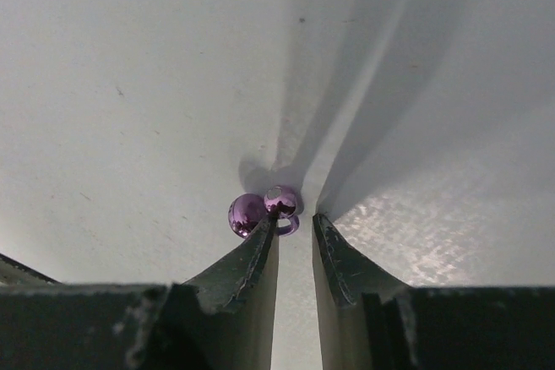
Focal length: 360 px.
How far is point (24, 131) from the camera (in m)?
0.185
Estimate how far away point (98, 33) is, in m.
0.120
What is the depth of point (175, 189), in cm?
17.2
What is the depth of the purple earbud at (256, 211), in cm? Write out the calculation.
Actual span ≈ 2.9 cm
Edge pixels: (228, 213), (296, 210)
Apparent span = √((296 − 228)² + (213 − 210)²) = 68 px
Depth = focal length × actual span / apparent span = 360 × 2.9 / 68 = 15.4 cm
